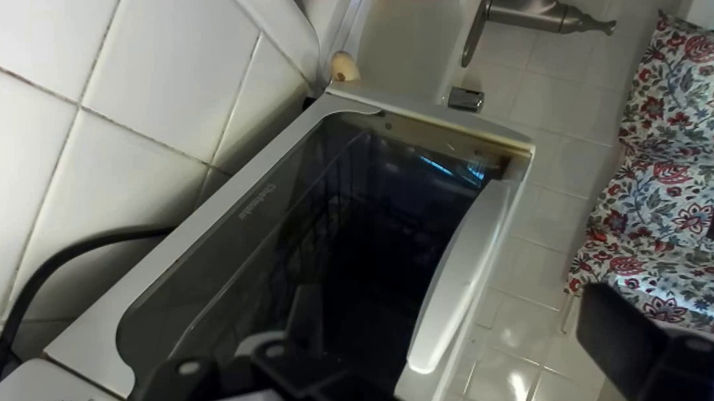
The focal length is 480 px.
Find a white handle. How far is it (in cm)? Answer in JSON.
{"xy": [459, 271], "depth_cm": 24.5}
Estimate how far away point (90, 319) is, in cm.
24.5
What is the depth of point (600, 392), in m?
0.910
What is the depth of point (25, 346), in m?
0.247
